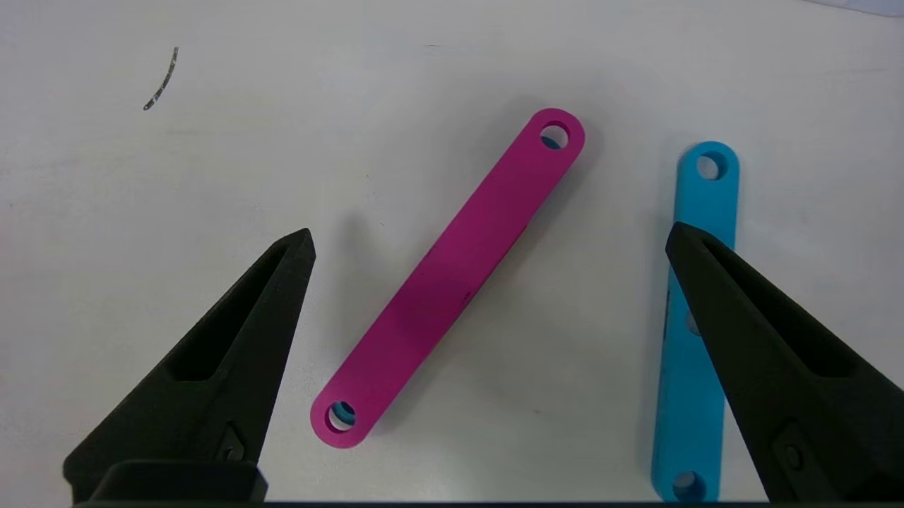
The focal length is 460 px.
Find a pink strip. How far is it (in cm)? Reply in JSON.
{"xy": [412, 323], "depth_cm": 14.2}
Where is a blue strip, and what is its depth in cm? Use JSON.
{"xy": [692, 397], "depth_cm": 13.9}
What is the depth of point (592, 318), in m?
0.151
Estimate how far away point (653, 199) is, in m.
0.156
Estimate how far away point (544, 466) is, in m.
0.146
